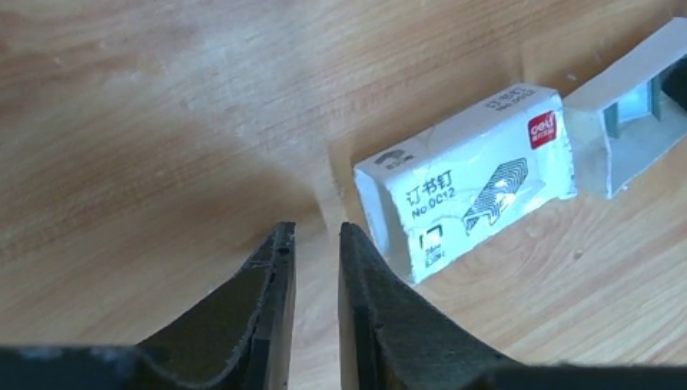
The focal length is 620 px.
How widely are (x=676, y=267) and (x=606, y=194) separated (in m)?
0.096

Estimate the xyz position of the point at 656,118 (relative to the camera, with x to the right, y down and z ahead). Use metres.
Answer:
(0.093, -0.023, 0.187)

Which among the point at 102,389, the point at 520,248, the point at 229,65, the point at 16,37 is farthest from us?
the point at 520,248

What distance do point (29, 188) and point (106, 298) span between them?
0.031m

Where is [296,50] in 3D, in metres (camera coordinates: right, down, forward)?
(-0.011, -0.032, 0.137)

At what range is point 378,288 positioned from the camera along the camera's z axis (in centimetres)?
10.3

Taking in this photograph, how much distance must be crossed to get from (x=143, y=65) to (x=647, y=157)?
0.144 m

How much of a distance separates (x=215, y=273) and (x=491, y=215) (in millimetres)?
70

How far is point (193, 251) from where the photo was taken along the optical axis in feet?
0.468

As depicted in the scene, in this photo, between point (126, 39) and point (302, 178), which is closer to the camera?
point (126, 39)

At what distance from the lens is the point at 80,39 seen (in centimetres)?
11.4

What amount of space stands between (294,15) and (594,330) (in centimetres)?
17.2

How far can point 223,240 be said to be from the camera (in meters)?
0.145

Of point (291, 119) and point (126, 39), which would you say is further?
point (291, 119)

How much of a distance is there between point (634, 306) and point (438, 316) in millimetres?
181

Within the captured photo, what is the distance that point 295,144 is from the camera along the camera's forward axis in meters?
0.145

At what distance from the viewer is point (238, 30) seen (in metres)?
0.128

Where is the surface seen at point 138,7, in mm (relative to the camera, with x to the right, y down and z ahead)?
(-40, -36, 117)

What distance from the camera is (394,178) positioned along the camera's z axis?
143 mm

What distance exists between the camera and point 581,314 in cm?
22.9

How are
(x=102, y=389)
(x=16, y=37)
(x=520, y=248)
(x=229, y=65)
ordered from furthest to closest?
1. (x=520, y=248)
2. (x=229, y=65)
3. (x=16, y=37)
4. (x=102, y=389)

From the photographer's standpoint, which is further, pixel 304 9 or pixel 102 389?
pixel 304 9

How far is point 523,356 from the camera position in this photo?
0.724 ft
